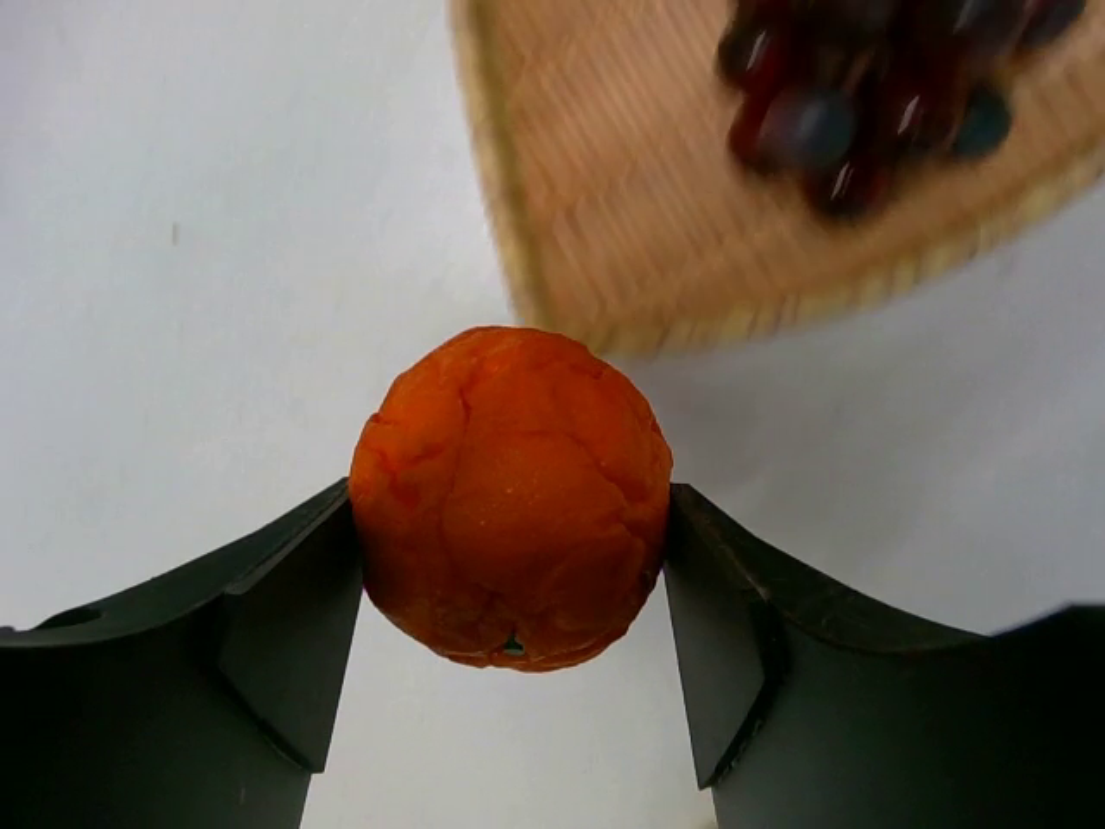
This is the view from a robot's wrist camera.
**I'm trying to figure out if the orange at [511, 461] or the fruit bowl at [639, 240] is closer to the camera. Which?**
The orange

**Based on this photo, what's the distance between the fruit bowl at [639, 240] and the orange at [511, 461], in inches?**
4.6in

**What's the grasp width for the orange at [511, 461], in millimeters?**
55mm

